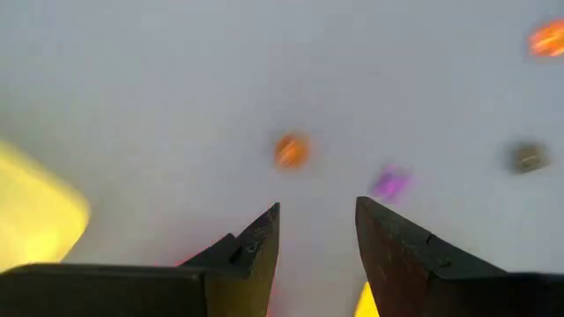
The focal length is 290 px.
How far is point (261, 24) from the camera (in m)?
0.188
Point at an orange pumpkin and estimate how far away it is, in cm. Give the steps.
Location: (547, 39)
Opposite edges: (546, 25), (546, 55)
Apparent size = 55 - 25 = 30 px
Real size ≈ 2.1 cm
Depth = focal length × real size / apparent size = 290 × 2.1 / 30 = 20.3 cm
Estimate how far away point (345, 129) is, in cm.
20.6
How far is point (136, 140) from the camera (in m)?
0.196
